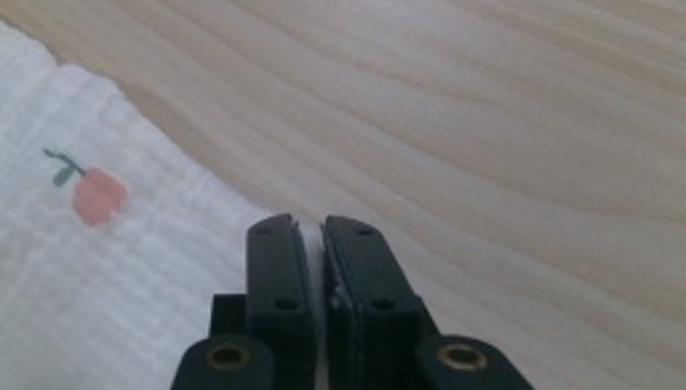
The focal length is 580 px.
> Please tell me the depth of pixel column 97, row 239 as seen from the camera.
0.14 meters
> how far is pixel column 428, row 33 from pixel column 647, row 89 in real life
0.06 meters
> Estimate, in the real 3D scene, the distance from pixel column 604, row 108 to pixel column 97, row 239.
0.13 meters
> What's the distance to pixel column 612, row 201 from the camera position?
0.14 meters
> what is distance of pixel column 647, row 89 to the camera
0.16 meters
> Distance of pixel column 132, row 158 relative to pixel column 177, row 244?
0.03 meters
